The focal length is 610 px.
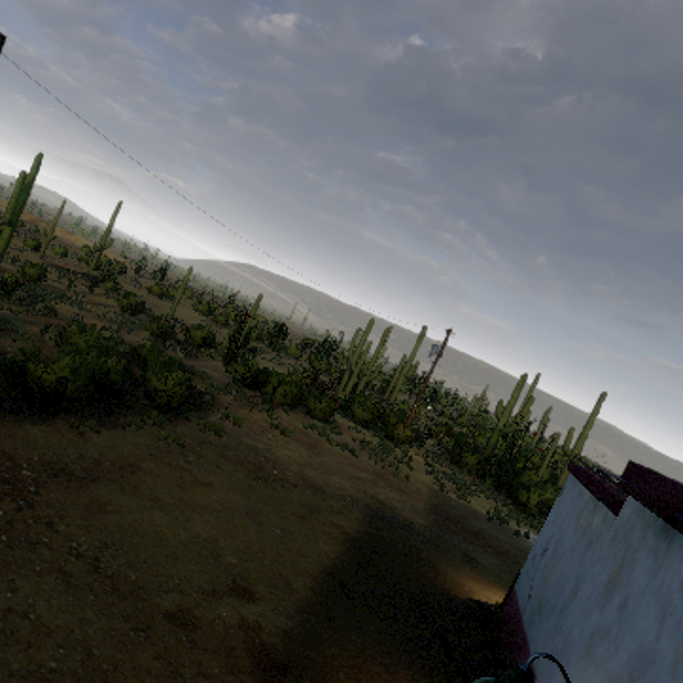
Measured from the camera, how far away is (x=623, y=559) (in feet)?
16.9

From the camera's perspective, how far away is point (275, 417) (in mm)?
28813

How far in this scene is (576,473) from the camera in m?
15.1

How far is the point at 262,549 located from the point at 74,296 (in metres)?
37.5

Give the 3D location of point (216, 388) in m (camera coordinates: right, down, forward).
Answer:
(-5.98, 2.21, 27.78)

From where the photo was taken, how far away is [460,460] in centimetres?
4270

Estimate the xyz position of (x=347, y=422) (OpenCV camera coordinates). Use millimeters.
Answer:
(23, 4996, 38254)

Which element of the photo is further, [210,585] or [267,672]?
[210,585]

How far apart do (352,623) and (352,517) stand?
21.0 ft

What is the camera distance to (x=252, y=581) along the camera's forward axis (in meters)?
11.4

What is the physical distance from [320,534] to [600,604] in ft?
36.6

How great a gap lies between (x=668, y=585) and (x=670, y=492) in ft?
2.12

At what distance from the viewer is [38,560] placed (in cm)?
860

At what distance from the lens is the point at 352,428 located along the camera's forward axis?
36185mm

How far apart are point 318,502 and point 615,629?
14.2 metres

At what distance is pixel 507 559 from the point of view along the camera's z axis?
78.6 ft

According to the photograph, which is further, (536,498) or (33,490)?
(536,498)

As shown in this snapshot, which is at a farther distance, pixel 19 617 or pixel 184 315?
pixel 184 315

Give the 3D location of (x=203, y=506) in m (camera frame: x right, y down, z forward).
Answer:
(-3.23, 3.75, 13.65)

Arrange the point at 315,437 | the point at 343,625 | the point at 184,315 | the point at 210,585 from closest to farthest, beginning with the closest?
the point at 210,585, the point at 343,625, the point at 315,437, the point at 184,315

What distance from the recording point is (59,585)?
8.31 metres

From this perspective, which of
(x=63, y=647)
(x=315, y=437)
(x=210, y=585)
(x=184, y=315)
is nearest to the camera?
(x=63, y=647)

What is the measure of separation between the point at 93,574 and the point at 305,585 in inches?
186
